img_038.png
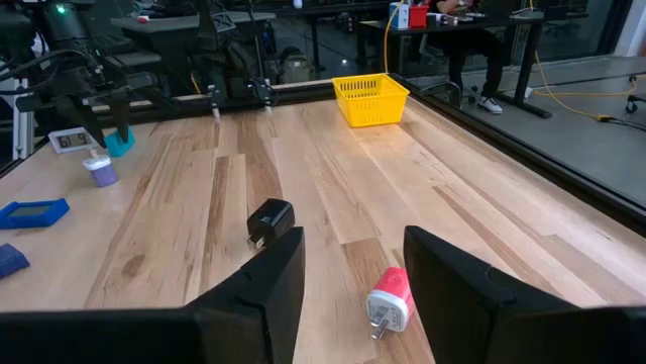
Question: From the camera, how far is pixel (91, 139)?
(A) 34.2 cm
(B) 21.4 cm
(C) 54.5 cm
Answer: (C)

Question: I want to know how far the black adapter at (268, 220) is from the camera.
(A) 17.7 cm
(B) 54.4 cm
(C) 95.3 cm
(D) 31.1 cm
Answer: (D)

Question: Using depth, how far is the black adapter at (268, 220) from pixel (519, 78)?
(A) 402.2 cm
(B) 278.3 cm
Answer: (A)

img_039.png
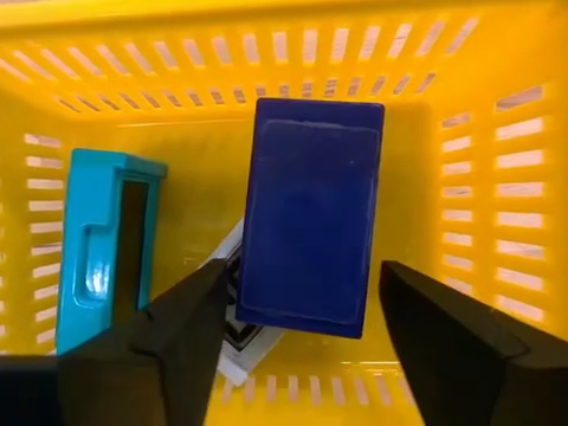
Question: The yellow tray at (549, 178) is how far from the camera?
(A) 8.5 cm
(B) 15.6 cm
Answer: (A)

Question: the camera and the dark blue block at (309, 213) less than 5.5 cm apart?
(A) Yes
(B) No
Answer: (B)

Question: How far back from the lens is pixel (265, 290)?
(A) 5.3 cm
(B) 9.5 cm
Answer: (B)

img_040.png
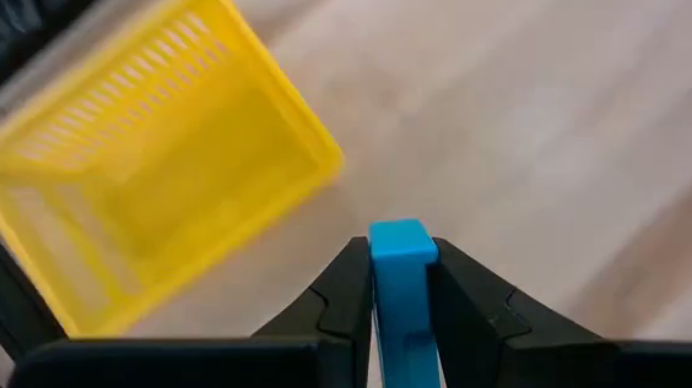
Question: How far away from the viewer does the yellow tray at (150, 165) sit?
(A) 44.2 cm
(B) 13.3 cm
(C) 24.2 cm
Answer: (C)

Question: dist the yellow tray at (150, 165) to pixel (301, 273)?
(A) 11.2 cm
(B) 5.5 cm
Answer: (A)

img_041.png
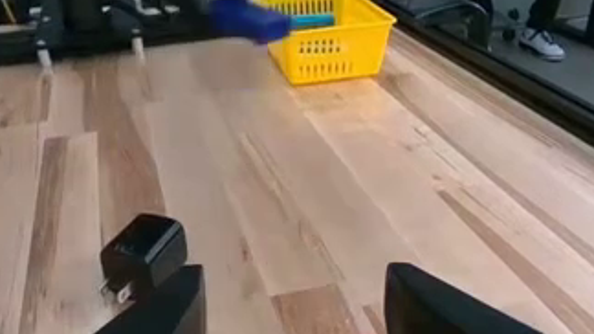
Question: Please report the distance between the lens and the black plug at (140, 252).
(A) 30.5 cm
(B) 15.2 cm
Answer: (A)

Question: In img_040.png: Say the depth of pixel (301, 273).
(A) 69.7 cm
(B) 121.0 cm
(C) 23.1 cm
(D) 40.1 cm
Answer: (C)

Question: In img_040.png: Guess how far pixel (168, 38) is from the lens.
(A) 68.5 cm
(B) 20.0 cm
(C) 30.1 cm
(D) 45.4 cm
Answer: (B)

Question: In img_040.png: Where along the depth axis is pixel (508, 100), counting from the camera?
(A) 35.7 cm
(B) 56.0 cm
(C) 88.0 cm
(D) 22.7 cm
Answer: (D)

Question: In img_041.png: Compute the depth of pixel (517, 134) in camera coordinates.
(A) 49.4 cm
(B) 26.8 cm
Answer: (A)

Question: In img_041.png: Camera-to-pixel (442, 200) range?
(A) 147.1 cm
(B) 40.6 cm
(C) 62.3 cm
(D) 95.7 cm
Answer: (B)

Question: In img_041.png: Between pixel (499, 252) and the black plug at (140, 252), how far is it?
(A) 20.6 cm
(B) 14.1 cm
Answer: (A)

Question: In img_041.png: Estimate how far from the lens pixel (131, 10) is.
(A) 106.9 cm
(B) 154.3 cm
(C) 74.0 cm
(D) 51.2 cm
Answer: (C)

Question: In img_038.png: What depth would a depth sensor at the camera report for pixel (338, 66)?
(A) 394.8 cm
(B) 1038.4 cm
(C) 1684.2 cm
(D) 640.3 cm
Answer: (A)

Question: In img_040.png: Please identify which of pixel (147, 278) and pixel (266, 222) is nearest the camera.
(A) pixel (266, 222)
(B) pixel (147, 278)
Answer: (A)

